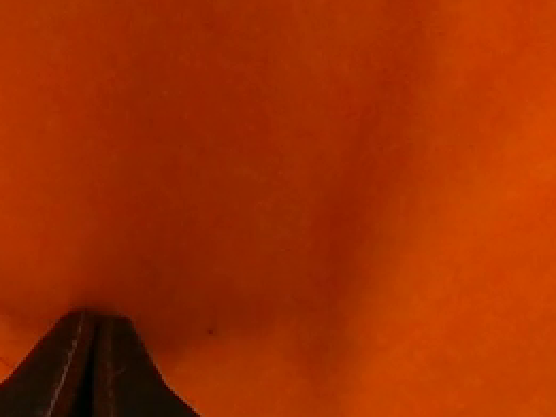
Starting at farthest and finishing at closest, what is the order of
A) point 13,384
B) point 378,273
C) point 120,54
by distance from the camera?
point 378,273 → point 120,54 → point 13,384

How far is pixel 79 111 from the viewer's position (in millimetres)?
126

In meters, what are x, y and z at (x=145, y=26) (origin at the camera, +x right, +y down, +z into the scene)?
(-0.019, -0.027, 0.121)

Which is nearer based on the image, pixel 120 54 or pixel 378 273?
pixel 120 54

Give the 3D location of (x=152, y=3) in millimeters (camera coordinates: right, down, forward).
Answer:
(-18, -30, 120)

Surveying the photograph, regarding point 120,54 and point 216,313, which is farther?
point 216,313

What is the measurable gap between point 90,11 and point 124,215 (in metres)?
0.034

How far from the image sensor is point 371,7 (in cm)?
12.3

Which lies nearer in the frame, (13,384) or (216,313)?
(13,384)

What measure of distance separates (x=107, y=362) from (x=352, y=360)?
5.3cm

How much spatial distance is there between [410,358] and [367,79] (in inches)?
2.04

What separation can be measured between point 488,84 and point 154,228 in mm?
56

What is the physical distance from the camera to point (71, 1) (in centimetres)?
11.8

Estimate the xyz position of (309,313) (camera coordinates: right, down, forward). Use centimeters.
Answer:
(0.5, 1.8, 14.6)

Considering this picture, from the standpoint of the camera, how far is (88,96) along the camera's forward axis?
12.5 centimetres

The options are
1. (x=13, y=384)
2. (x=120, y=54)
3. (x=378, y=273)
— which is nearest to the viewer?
(x=13, y=384)

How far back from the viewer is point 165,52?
123mm

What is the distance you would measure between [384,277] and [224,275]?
0.087 feet

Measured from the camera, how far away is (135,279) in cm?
14.1

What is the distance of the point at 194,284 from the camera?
0.142 meters

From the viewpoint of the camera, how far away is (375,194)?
13.6 centimetres

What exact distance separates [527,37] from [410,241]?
0.035 metres

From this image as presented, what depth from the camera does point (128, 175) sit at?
132mm
